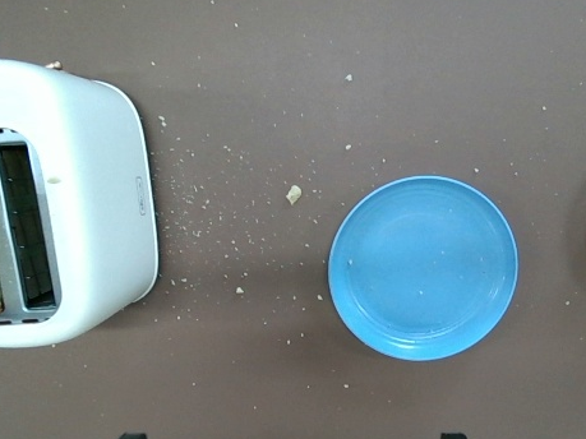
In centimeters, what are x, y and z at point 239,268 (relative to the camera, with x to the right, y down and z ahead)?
(-5.8, 5.4, 54.4)

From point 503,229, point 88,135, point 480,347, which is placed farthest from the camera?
point 480,347

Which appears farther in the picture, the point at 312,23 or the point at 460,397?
the point at 460,397

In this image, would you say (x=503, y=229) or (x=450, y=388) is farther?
(x=450, y=388)

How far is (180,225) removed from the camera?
543 mm

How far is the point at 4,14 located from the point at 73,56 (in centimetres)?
7.7

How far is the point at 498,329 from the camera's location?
1.735 ft

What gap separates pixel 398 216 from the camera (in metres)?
0.52

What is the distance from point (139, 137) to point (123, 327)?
21.3 centimetres

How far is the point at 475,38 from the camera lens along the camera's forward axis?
49.6cm

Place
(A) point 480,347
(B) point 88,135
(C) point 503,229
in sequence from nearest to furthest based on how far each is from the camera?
(B) point 88,135, (C) point 503,229, (A) point 480,347

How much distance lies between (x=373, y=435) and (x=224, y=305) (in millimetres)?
231

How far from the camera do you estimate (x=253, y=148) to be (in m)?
0.53

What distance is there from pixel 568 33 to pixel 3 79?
50.3 cm

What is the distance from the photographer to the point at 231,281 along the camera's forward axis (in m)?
0.55

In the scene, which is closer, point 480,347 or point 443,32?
point 443,32

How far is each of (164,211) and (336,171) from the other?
189 mm

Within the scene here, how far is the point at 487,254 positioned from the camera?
0.51m

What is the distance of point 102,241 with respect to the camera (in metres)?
0.41

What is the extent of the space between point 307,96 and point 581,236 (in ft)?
1.08

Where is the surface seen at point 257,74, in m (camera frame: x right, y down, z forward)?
(-0.035, -0.146, 0.518)

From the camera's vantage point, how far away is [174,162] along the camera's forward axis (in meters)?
0.54

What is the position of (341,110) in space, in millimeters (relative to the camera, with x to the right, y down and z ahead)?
(50, -111, 515)
